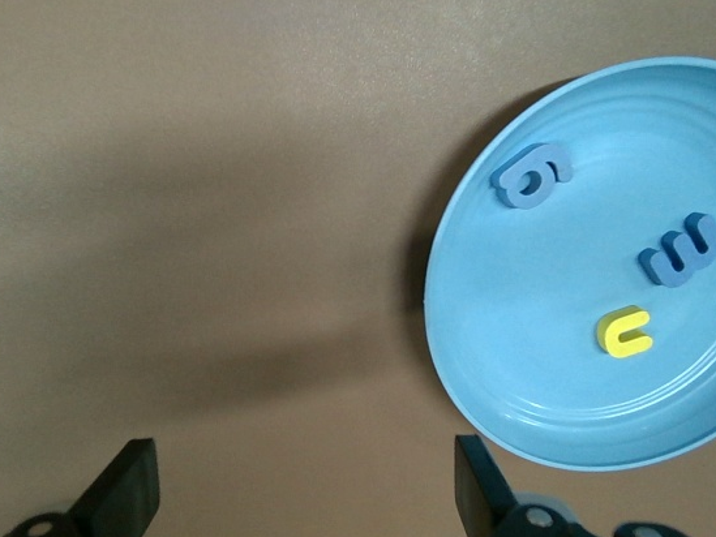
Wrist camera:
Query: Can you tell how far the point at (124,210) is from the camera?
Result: About 221 mm
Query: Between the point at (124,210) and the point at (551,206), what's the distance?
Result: About 196 mm
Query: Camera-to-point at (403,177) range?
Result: About 231 mm
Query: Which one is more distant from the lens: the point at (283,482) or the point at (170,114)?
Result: The point at (283,482)
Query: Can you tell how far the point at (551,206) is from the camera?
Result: About 239 mm
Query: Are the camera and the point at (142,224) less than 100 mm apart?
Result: Nope
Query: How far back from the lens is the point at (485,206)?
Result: About 234 mm
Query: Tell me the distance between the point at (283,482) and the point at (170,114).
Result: About 195 mm
